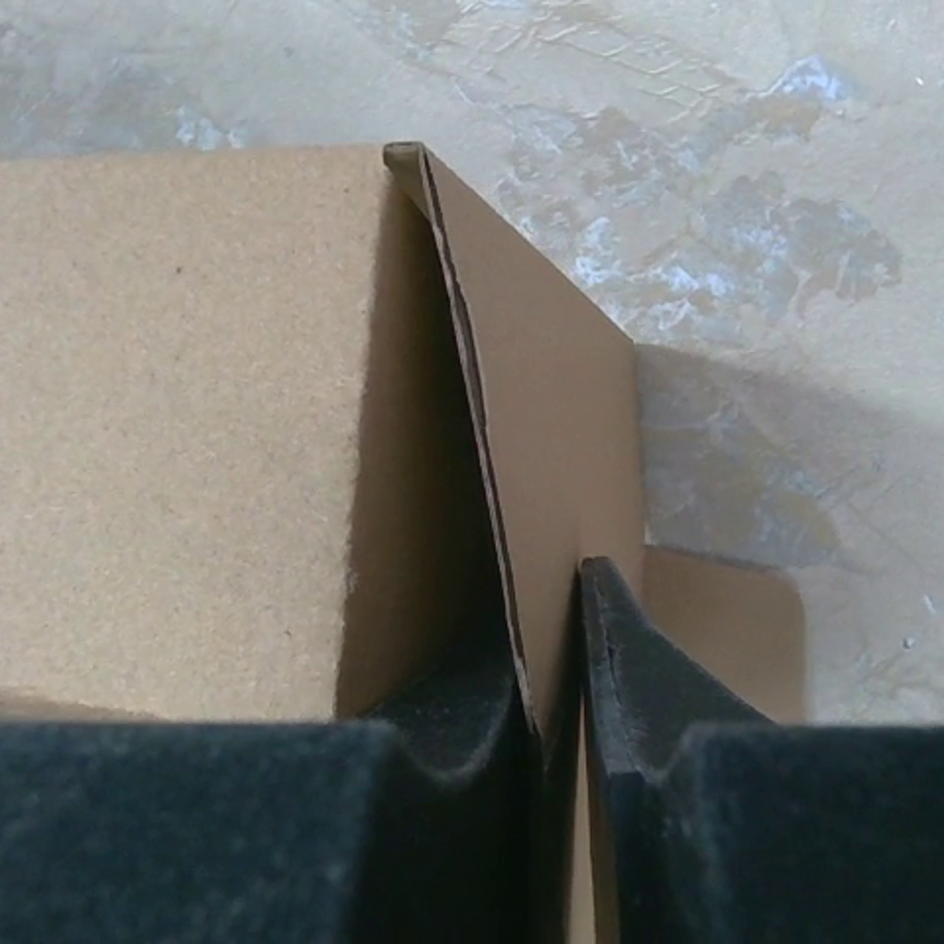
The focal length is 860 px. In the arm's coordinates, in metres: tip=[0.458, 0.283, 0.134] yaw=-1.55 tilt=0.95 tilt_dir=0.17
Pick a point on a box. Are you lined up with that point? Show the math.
Box: pixel (179, 408)
Going straight down, the gripper lands at: (565, 573)
Error right in the picture ≈ -0.022 m
Error up in the picture ≈ 0.019 m
Picture right, in the arm's axes = (cos(yaw), sin(yaw)) = (cos(-1.55), sin(-1.55)) = (0.021, -1.000)
Picture up, in the arm's axes = (-sin(yaw), cos(yaw)) = (1.000, 0.021)
Move = error right × picture right + error up × picture up = -0.022 × (0.021, -1.000) + 0.019 × (1.000, 0.021) = (0.019, 0.022) m
Target = tip + move = (0.458, 0.283) + (0.019, 0.022) = (0.477, 0.305) m
Length of the move = √(0.019² + 0.022²) = 0.029 m
Lined up (within 0.02 m)? 0.029 ≥ 0.02, so no
